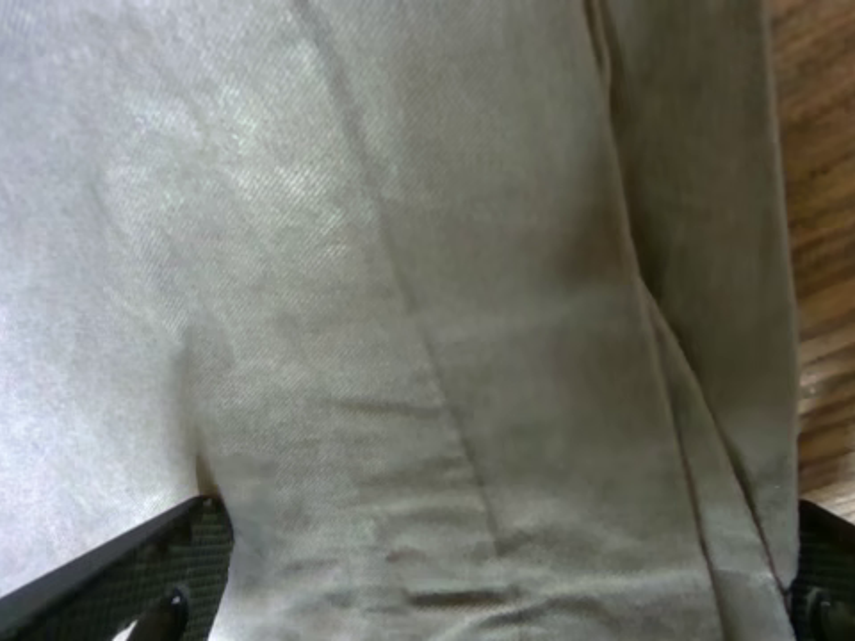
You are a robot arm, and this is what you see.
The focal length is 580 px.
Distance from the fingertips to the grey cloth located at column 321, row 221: 56 mm.
